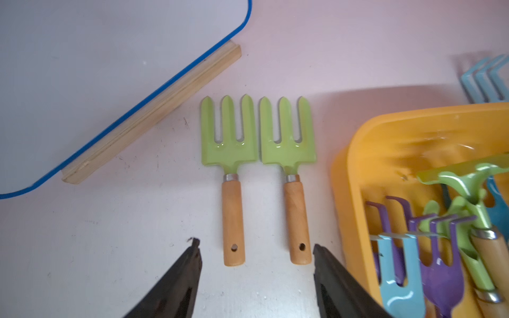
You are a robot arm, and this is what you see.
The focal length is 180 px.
**Question:** How far forward must the end effector still travel before its fingertips draw level with the green fork at column 227, row 154 (cm)?
**Answer:** About 13.4 centimetres.

**Question:** The green fork at column 227, row 154, left or right of the fingertips, and how much (cm)?
**Answer:** Left: 3.4 centimetres.

